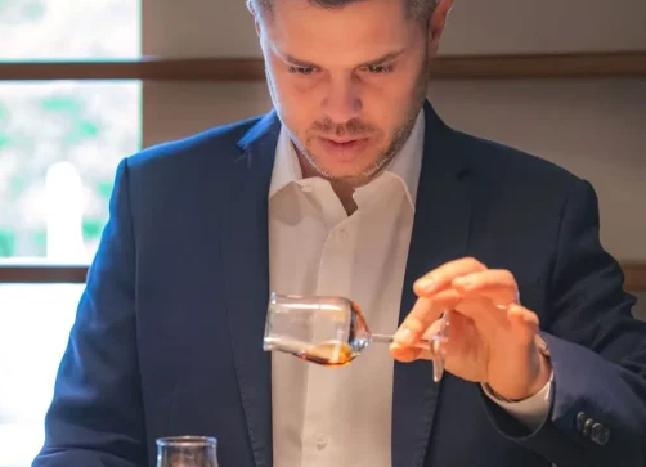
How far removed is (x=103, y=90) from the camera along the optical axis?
341 centimetres

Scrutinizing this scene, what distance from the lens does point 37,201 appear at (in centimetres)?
342

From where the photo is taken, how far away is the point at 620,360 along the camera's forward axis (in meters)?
1.92

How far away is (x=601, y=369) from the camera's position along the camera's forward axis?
170 centimetres

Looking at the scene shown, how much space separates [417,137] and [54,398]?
59 centimetres

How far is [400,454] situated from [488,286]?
0.56 metres

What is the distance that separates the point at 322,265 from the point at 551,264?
11.5 inches

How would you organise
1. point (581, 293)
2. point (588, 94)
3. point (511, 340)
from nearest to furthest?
point (511, 340)
point (581, 293)
point (588, 94)

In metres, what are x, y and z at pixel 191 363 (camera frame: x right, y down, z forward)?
(-0.17, 0.17, 2.05)

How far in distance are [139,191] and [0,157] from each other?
1.34 m

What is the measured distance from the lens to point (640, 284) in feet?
9.43

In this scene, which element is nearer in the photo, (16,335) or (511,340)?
(511,340)

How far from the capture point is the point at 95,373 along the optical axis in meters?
2.07

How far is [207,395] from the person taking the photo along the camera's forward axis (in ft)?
6.68

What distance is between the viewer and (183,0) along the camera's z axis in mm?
3343

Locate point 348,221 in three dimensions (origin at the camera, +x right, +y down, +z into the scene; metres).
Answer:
(0.03, -0.01, 2.06)

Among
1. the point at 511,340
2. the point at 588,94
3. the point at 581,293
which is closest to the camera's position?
the point at 511,340

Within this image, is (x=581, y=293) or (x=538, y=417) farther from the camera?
(x=581, y=293)

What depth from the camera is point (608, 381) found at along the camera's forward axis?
5.56 ft

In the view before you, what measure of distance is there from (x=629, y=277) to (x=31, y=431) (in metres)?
1.31

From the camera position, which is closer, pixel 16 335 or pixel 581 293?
pixel 581 293

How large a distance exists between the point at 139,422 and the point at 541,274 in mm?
558

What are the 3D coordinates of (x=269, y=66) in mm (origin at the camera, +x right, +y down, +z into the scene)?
(-65, -203, 1935)
